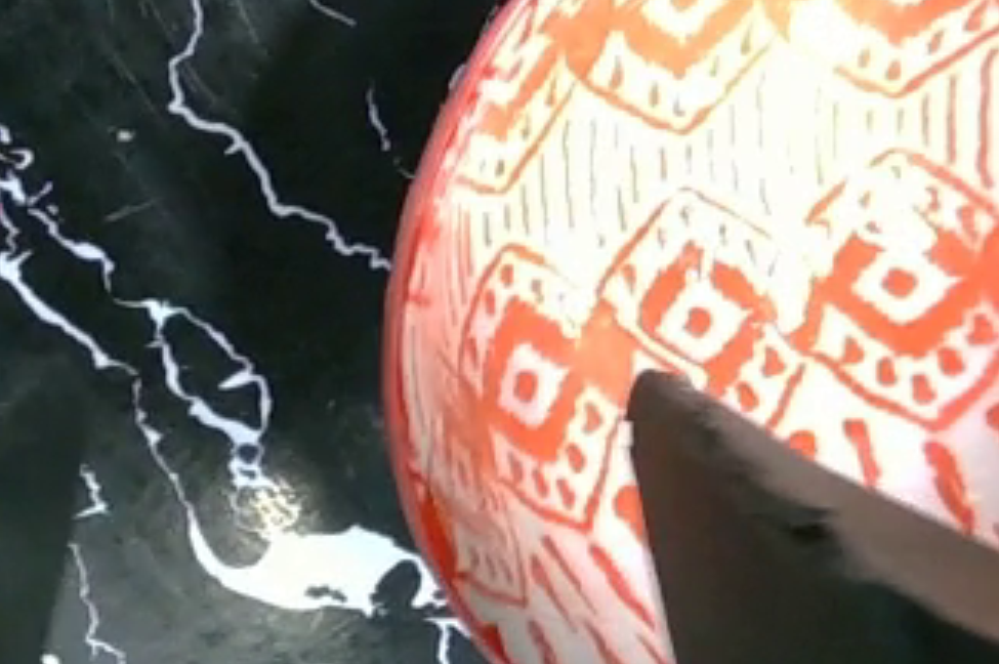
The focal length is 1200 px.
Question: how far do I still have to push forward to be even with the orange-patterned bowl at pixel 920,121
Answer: roughly 41 millimeters

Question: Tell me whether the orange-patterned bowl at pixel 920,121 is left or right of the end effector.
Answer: right

